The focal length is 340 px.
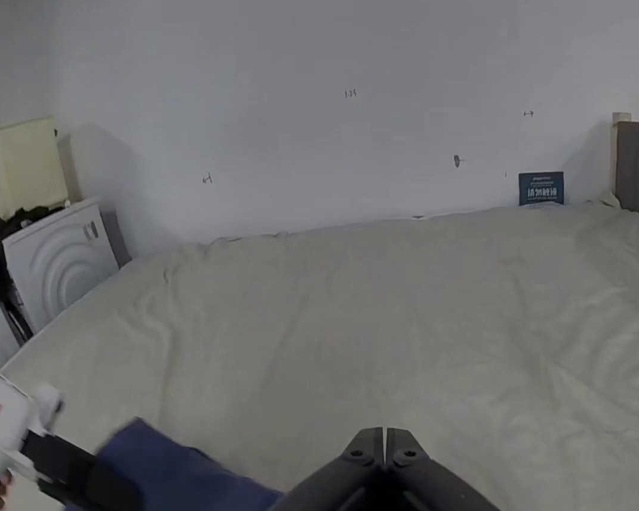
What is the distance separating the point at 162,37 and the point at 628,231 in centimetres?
178.5

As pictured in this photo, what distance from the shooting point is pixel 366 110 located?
1.10 metres

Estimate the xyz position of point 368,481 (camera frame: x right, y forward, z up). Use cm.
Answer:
(1.0, 7.3, -5.7)

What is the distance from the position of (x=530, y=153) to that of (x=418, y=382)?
990 millimetres

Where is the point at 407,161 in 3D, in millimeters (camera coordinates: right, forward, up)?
(295, 1125, 331)

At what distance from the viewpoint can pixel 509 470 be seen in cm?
24.5

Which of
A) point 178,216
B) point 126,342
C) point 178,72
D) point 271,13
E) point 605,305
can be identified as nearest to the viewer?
point 605,305

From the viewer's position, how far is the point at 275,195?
1.30m

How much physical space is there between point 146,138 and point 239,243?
0.70 metres

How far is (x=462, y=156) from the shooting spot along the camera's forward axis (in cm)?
106.3

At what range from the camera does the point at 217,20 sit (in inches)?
43.58

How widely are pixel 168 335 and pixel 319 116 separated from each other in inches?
34.21

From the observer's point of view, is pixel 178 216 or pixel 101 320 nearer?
pixel 101 320

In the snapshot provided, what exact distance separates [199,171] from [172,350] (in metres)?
0.94

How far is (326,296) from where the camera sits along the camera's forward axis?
0.68 metres

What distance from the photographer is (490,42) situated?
894mm

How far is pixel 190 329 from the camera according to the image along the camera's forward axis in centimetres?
67.1

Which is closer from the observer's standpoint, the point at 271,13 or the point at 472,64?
the point at 472,64

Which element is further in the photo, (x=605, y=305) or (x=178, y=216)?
(x=178, y=216)

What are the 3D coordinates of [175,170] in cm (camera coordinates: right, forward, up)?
(-63.0, 138.4, 36.8)

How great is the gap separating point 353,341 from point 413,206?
78.2 centimetres

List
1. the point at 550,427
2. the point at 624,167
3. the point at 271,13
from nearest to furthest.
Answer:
the point at 550,427 < the point at 624,167 < the point at 271,13

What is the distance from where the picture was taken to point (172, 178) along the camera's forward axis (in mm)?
1404
